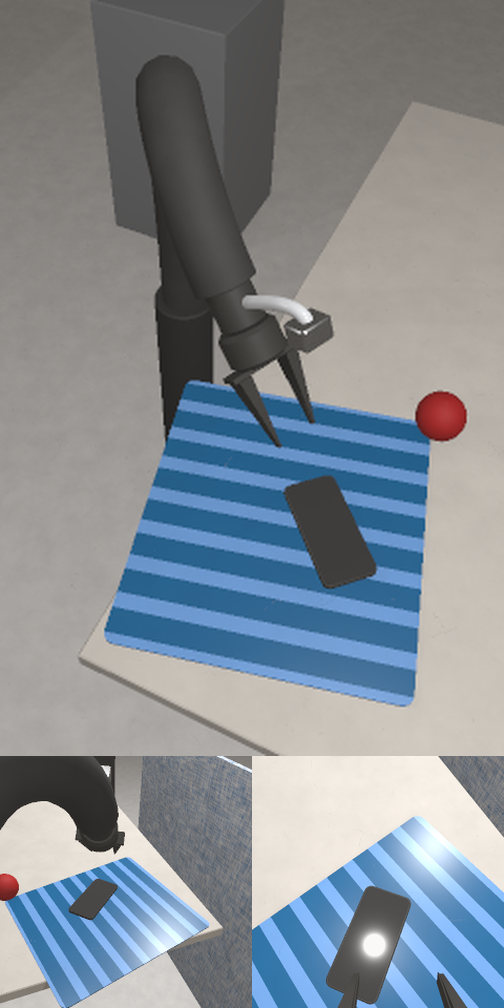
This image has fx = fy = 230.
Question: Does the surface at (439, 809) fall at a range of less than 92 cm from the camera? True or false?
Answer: True

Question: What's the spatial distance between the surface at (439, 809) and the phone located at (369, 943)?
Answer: 25.1 cm

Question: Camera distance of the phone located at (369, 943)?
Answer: 30.3 cm

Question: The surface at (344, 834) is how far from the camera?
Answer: 38.3 cm

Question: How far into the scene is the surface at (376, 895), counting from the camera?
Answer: 32.7 cm

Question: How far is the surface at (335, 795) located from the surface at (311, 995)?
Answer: 32.1 cm

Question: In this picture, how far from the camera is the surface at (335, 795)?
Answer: 41.6 cm

